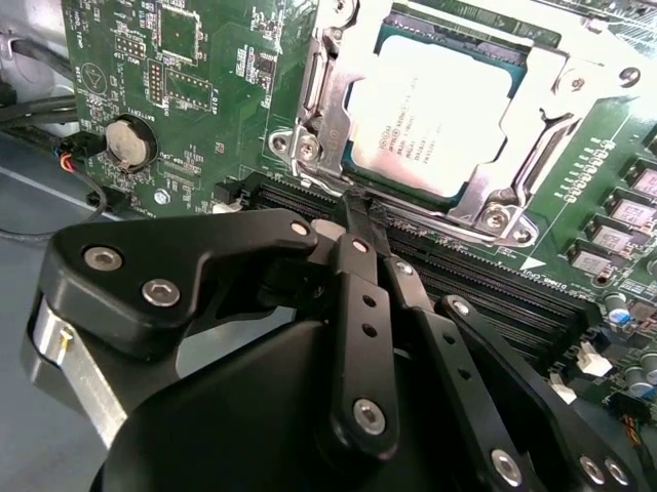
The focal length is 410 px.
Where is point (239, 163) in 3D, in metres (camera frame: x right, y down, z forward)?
(-0.035, -0.033, 0.166)

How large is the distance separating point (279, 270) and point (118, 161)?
11.8 centimetres

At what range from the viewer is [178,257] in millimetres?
79

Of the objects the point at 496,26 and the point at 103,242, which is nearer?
the point at 103,242

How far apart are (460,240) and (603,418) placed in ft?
0.336

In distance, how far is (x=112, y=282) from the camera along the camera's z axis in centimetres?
6.7

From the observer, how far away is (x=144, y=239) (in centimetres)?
7.9

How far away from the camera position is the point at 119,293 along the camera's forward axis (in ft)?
0.216

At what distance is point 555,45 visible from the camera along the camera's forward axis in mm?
109

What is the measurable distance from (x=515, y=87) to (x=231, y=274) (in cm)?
9.3

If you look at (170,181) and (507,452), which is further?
(170,181)

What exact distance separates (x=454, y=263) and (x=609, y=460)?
86 millimetres

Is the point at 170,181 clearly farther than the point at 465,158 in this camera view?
Yes

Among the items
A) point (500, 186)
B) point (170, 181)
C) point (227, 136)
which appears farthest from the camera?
point (170, 181)

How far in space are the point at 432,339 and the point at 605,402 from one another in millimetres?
133

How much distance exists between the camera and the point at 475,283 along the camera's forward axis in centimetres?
15.9

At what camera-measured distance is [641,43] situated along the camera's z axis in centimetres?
10.4

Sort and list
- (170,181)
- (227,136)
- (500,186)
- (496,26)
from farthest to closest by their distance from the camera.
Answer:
1. (170,181)
2. (227,136)
3. (500,186)
4. (496,26)

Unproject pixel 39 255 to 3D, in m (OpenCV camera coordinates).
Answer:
(-0.120, 0.005, 0.169)

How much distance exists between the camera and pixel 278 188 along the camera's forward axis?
0.162 meters

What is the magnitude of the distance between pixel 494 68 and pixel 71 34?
158 mm

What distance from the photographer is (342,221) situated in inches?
5.25

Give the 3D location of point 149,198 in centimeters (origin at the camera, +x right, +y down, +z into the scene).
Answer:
(-8.4, -2.2, 19.3)
